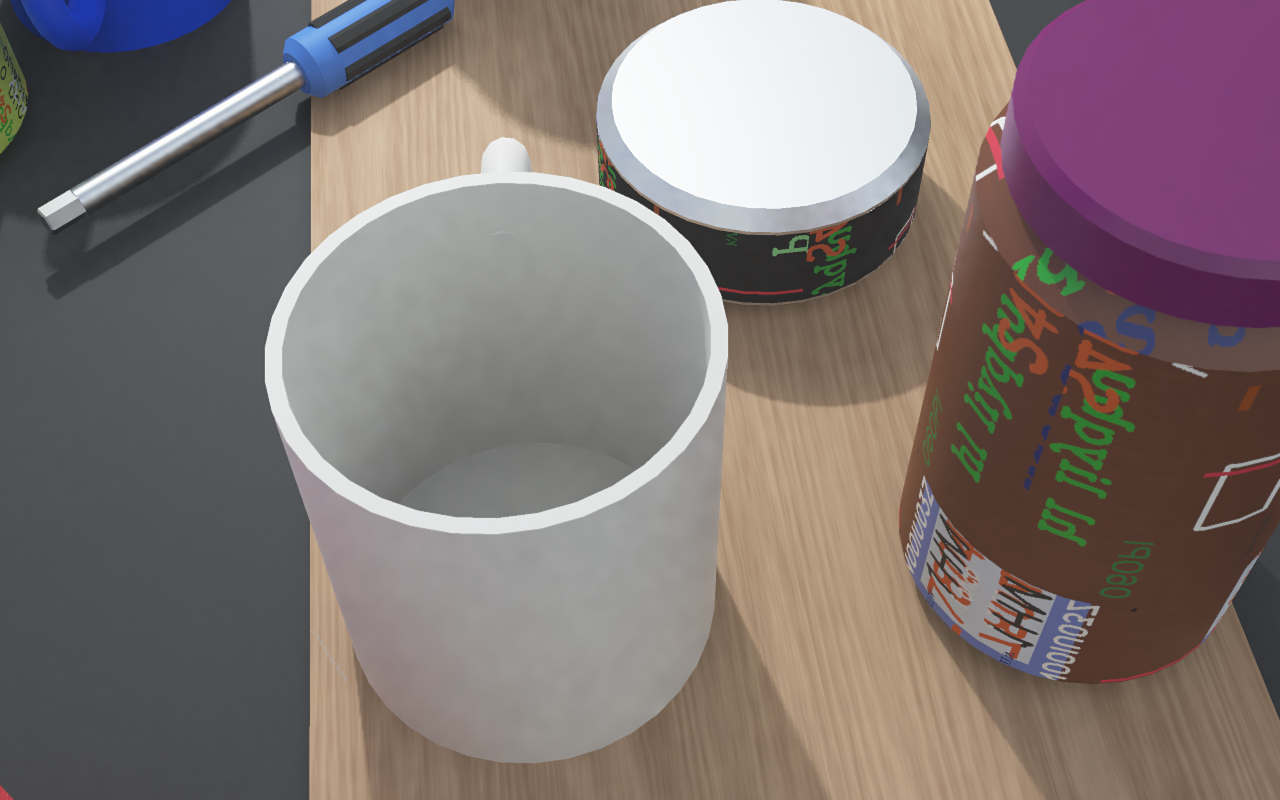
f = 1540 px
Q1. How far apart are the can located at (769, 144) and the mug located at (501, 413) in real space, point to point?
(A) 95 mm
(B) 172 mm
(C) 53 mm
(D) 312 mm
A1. A

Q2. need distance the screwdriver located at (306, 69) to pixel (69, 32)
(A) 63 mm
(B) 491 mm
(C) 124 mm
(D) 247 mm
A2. A

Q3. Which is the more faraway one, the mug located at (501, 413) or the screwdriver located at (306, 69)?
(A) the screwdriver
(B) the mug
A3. A

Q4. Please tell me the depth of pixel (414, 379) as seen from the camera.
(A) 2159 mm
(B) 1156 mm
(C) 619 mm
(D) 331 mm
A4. D

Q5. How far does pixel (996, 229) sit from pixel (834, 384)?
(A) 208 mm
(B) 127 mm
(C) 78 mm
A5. B

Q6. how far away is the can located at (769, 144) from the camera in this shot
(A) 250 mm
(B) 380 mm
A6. B

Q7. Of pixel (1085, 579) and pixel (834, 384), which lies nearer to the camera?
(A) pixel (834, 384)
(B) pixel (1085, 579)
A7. B

